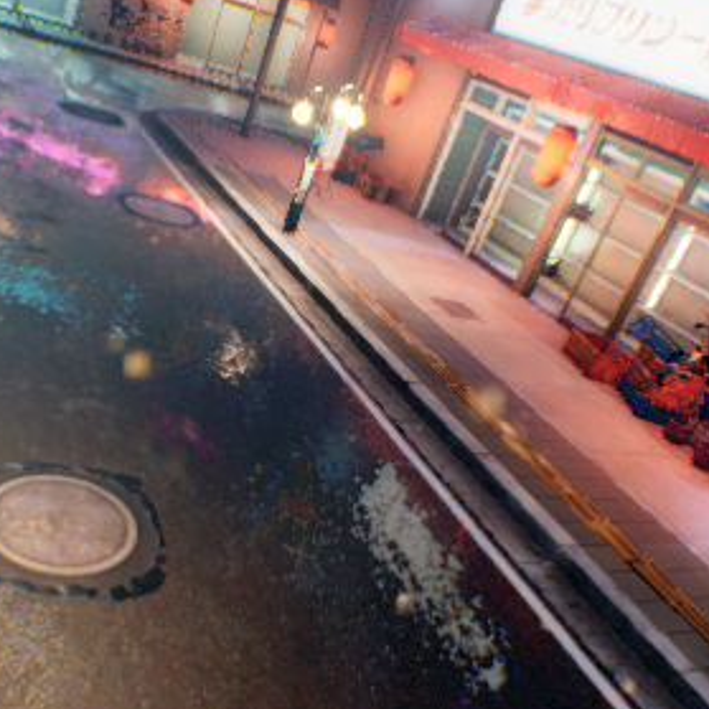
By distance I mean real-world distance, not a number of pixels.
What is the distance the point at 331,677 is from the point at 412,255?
10405mm

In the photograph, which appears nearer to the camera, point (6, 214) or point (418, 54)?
point (6, 214)

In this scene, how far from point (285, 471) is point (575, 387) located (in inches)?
217

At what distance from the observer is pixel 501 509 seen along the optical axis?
306 inches

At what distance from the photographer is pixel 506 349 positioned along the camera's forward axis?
11.6 m

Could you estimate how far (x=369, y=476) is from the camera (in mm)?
7472

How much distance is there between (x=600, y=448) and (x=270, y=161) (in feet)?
35.8

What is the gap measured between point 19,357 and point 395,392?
4.17 meters

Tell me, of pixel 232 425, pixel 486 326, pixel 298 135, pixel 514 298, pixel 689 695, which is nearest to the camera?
pixel 689 695

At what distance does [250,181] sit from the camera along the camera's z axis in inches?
606

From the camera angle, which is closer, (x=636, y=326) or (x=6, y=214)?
(x=6, y=214)

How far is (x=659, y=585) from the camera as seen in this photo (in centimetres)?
714

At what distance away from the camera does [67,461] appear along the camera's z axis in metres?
6.00

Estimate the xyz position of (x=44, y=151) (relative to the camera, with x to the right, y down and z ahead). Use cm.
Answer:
(-520, -337, 1326)

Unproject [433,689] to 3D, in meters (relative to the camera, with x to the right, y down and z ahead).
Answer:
(0.49, 2.19, 5.28)

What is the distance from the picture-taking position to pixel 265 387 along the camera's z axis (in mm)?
8333

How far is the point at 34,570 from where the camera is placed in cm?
488

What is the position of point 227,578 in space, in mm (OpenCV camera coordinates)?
(-891, 1548, 5495)

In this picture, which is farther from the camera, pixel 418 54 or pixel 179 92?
pixel 179 92

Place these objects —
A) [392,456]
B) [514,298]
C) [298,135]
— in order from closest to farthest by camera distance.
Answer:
[392,456] → [514,298] → [298,135]

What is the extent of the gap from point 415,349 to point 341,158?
29.0 feet

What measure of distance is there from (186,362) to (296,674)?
4018mm

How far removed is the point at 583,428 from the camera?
9923 mm
